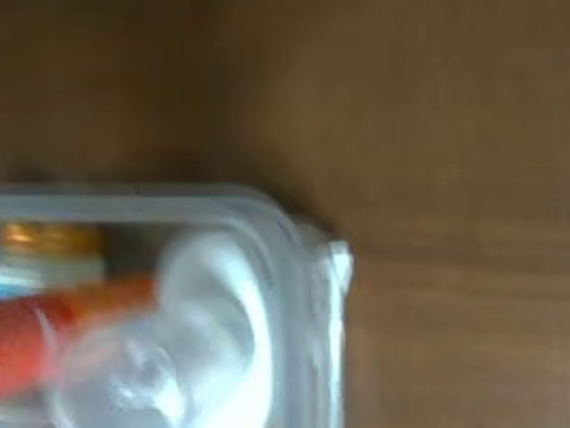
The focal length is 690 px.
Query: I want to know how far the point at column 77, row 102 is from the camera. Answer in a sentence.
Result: Measured from the camera, the point at column 77, row 102 is 31.3 cm away.
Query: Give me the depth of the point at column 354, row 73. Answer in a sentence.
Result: The distance from the camera to the point at column 354, row 73 is 27.6 cm.
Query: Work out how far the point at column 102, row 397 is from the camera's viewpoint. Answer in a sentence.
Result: The z-distance from the camera to the point at column 102, row 397 is 15.1 cm.
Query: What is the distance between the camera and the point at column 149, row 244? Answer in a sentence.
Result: The point at column 149, row 244 lies at roughly 29.6 cm from the camera.
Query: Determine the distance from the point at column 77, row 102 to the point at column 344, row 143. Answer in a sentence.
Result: The straight-line distance between the point at column 77, row 102 and the point at column 344, row 143 is 11.7 cm.
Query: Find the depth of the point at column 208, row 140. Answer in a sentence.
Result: The camera is separated from the point at column 208, row 140 by 29.5 cm.
